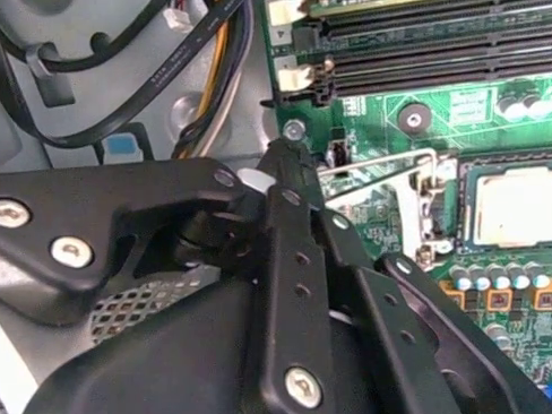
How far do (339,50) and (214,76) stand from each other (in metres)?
0.044

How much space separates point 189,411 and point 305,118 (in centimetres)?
12.6

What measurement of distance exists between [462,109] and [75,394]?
15.2cm

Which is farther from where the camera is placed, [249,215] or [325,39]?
[325,39]

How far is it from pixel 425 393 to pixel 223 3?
120 millimetres

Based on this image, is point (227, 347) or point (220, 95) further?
point (220, 95)

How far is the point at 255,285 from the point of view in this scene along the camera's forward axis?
90 millimetres

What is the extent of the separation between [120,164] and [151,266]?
0.025m

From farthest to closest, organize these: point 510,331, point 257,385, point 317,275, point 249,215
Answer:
1. point 510,331
2. point 249,215
3. point 317,275
4. point 257,385

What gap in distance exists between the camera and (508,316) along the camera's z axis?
0.207 metres

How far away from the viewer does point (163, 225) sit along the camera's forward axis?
0.326 feet

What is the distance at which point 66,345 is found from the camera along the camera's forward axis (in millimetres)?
68

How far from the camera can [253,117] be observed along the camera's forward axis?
0.180 m

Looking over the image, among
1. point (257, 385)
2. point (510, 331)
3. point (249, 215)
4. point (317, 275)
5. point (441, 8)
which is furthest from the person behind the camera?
point (510, 331)

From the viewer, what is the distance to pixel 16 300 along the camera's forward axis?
0.216 feet

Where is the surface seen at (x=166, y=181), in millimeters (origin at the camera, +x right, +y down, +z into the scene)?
(-25, -6, 100)

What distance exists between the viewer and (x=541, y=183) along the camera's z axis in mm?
166

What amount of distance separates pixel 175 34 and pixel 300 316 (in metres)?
0.131

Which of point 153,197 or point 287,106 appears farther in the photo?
point 287,106

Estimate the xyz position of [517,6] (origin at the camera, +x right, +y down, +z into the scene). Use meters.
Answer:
(0.073, -0.061, 0.138)

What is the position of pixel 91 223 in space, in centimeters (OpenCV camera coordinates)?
(-3.3, 0.3, 7.7)

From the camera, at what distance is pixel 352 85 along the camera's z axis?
0.156 meters

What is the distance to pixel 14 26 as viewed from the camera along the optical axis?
171mm
